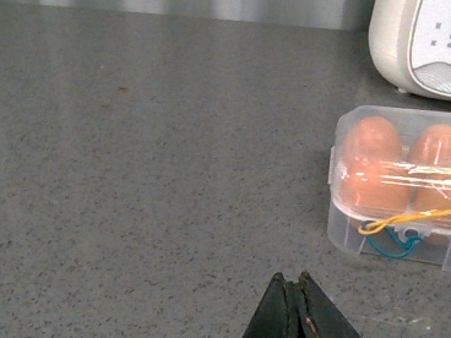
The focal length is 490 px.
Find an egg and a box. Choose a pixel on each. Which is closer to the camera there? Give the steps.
Egg: at (371, 138), depth ≈ 32.8 cm
Box: at (416, 186), depth ≈ 29.2 cm
Compare the depths: 29.2 < 32.8
Answer: box
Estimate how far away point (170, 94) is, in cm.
51.2
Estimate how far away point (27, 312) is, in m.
0.27
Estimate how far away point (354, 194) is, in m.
0.30
